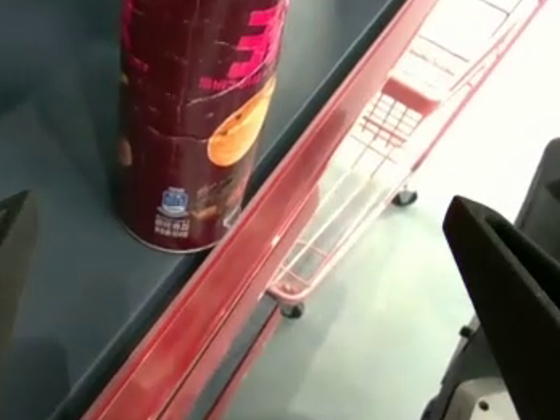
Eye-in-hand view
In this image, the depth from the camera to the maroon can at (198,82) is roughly 183 millimetres.
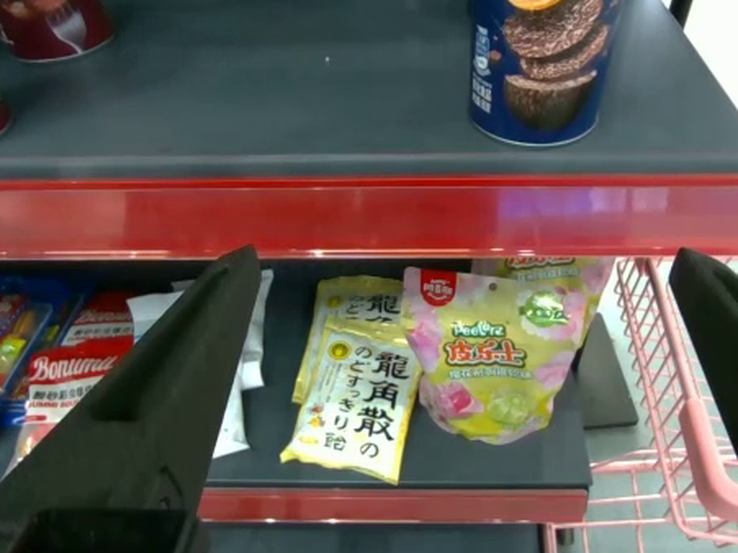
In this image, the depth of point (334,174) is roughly 257 millimetres.
